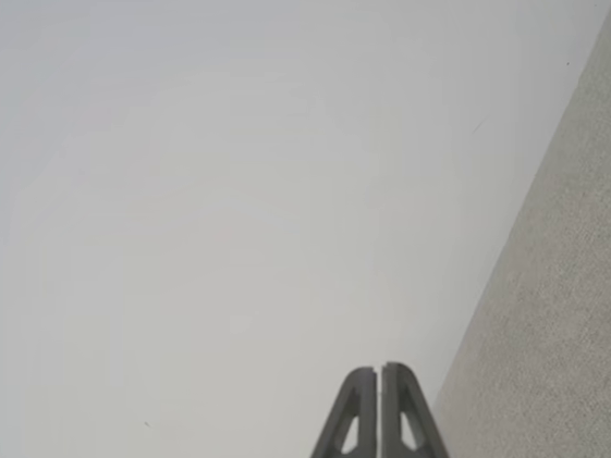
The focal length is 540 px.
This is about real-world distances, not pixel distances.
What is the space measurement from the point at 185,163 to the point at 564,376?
0.44m

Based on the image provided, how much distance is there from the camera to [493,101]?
0.55 meters

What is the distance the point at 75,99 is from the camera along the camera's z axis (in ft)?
1.82

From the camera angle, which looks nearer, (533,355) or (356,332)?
(533,355)

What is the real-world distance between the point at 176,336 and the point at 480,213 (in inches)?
15.42

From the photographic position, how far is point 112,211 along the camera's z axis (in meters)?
0.60

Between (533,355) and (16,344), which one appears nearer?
(533,355)

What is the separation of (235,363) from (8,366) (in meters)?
0.27

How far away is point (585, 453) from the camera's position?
22.8cm

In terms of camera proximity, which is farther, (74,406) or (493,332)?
(74,406)

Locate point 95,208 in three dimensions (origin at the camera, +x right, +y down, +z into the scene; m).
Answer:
(-0.221, -0.019, 0.602)

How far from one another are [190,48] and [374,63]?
6.93 inches

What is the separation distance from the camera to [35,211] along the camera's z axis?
60.2 centimetres

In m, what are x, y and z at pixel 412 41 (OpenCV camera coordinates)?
(0.106, -0.183, 0.544)

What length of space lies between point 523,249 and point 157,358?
0.48 metres

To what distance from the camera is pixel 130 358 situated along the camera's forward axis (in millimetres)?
680

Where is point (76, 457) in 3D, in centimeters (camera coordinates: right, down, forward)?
(-31.4, 31.6, 74.4)

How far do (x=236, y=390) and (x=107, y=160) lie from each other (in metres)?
0.32

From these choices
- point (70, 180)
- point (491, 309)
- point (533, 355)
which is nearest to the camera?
point (533, 355)

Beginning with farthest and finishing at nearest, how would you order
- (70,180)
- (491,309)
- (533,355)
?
(70,180)
(491,309)
(533,355)

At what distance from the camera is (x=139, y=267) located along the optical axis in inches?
24.86

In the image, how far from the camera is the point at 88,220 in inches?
23.89

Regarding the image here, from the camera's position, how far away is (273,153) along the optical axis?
0.58 meters
